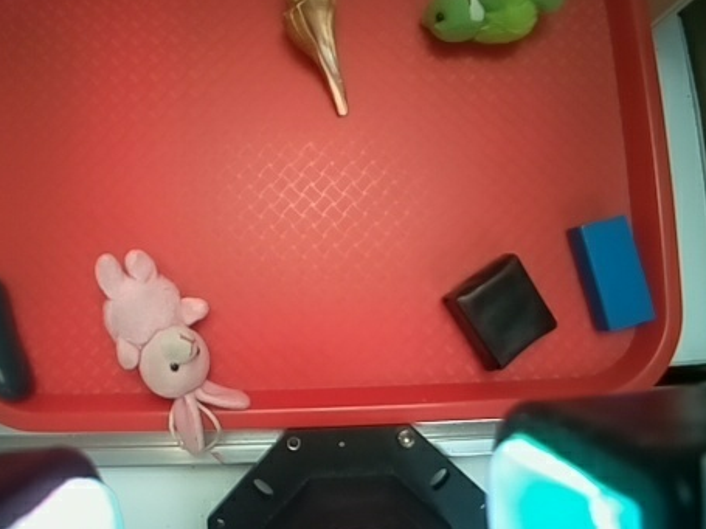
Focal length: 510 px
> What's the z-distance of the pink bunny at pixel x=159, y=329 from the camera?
244 mm
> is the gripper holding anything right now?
no, the gripper isn't holding anything.
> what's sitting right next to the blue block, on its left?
a black block
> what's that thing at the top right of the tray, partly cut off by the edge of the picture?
a green plush toy
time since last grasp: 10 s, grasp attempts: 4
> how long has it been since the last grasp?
it's been 10 seconds since the last grasp.
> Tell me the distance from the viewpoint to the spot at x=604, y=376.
290 mm
